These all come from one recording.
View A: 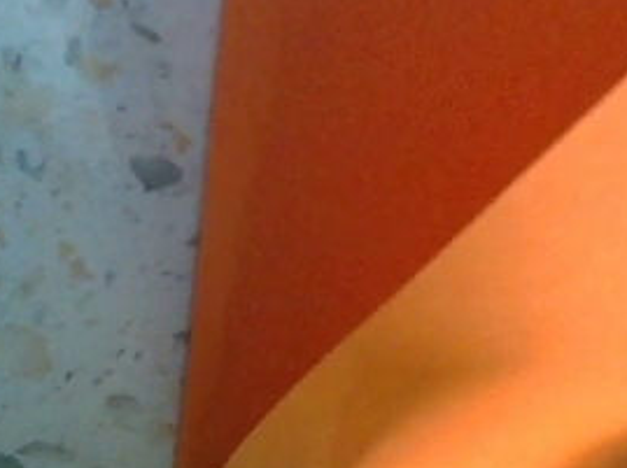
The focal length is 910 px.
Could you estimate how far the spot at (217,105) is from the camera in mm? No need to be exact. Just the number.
68
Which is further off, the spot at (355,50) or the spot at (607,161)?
spot at (607,161)
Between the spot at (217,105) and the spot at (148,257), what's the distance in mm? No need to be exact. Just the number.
13
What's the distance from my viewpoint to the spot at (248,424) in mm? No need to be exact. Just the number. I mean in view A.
76
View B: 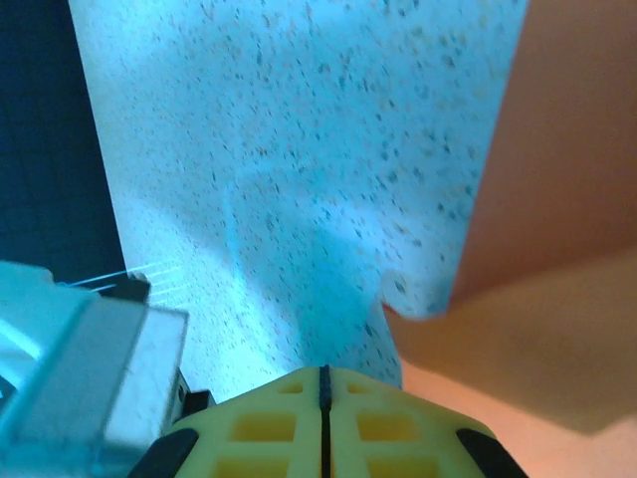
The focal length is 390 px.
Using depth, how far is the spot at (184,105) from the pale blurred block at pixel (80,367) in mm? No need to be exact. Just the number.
206
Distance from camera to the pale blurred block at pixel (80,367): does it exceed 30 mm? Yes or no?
Yes
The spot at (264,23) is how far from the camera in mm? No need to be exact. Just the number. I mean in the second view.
153
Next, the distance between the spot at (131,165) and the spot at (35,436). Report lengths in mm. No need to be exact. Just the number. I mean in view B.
390
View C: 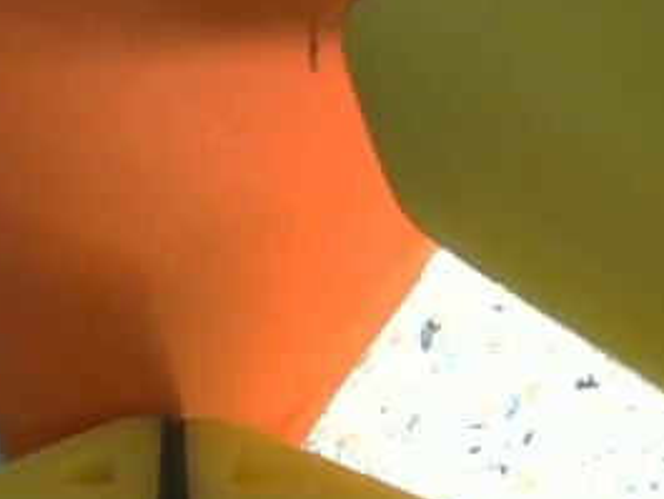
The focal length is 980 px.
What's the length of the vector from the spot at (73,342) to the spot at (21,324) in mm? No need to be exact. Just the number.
5
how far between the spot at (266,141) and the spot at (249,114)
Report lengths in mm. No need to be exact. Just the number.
3
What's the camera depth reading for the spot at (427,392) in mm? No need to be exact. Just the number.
110
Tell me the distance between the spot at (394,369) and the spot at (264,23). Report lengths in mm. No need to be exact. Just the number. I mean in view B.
141
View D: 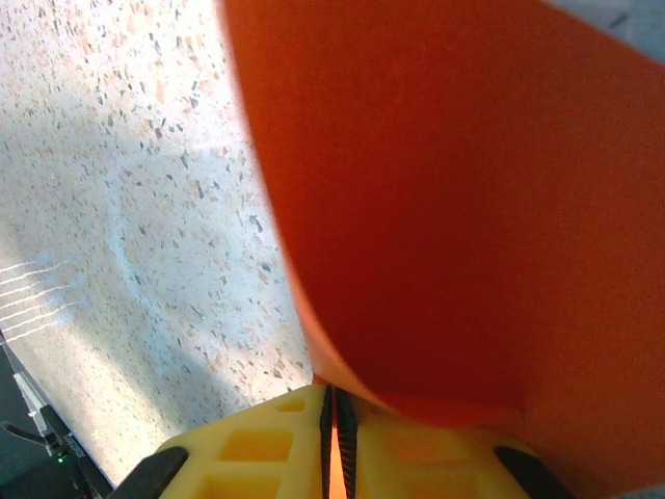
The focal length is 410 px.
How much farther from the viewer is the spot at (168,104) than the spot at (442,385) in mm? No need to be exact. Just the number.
29
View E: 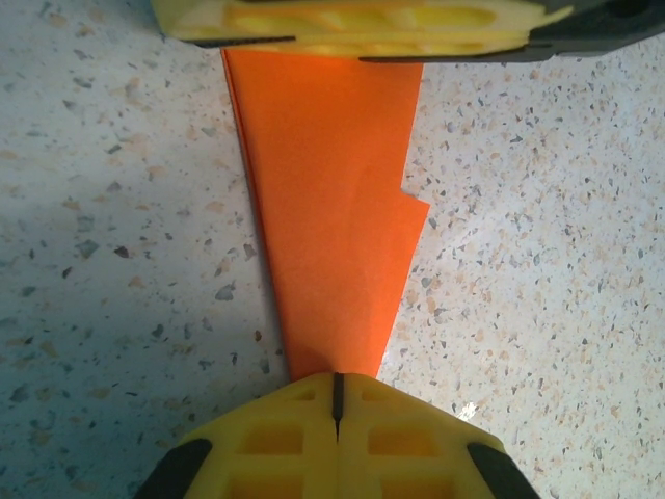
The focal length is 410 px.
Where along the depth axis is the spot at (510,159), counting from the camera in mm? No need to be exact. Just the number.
122
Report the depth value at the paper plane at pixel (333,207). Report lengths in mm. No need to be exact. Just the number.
92
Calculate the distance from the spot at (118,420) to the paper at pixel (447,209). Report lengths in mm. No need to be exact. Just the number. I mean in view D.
278
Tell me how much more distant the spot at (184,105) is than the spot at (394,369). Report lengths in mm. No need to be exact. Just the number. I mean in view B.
103
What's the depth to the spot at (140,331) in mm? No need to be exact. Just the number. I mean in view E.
77
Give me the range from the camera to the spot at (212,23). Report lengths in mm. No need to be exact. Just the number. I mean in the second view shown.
188
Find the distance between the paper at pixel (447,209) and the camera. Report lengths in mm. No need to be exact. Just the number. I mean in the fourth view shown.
61
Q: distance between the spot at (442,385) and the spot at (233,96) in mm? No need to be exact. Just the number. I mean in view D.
70
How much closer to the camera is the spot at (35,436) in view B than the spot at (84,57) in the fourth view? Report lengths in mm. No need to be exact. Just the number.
61
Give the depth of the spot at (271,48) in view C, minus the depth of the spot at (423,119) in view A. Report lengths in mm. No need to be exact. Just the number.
24
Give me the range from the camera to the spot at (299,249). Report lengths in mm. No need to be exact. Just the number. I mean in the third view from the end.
96
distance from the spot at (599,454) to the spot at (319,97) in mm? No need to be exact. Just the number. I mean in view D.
69
